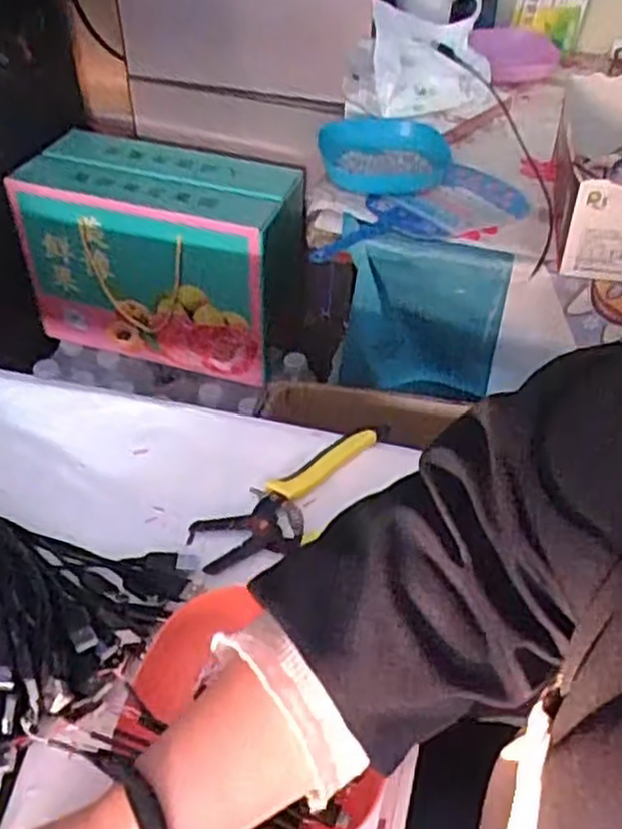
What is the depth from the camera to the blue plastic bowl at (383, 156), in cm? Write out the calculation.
Edges: (319, 155), (451, 155)
True size parallel to the image plane: about 14.3 cm
Size in pixels = 451 - 319 = 132 px
Focal length: about 790 px
Depth = focal length * true size / size in pixels = 790 * 14.3 / 132 = 85.6 cm
